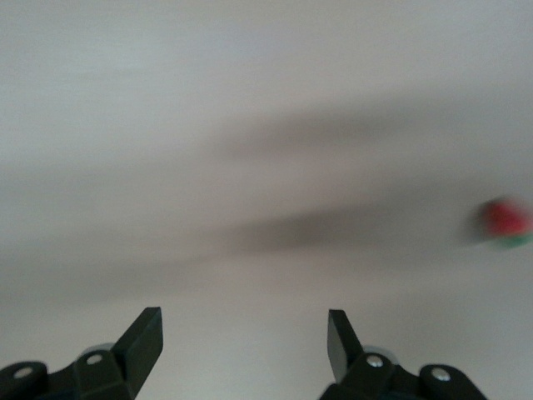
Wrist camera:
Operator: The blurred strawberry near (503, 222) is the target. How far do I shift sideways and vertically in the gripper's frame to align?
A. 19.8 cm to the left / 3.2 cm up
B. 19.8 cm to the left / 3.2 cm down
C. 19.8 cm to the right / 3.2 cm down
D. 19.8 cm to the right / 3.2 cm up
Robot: D. 19.8 cm to the right / 3.2 cm up
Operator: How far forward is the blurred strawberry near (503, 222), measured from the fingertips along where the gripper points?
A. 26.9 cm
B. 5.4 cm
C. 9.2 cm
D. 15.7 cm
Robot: C. 9.2 cm
